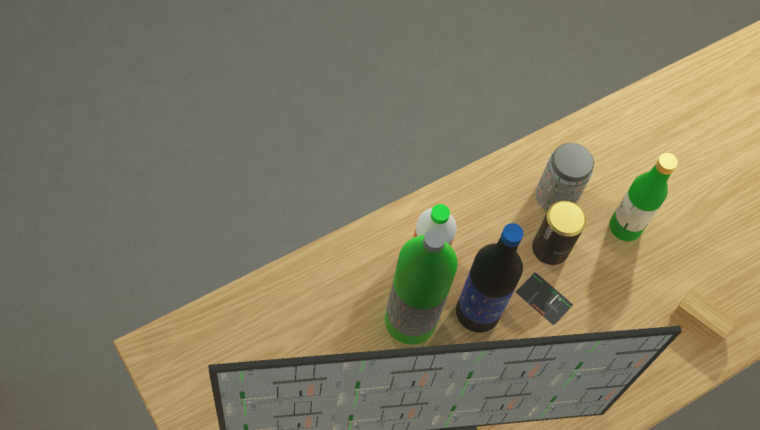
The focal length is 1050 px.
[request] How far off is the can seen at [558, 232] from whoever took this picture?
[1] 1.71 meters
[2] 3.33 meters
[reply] 1
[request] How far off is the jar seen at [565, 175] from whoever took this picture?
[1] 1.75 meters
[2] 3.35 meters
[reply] 1
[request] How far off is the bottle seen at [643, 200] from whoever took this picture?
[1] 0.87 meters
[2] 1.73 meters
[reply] 2
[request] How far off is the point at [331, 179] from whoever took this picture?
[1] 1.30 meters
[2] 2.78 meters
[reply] 2
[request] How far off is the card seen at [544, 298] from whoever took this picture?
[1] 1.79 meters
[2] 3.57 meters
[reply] 1
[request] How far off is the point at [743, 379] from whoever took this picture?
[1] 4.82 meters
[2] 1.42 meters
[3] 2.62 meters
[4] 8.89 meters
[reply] 3
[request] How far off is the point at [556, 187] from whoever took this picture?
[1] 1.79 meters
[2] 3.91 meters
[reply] 1
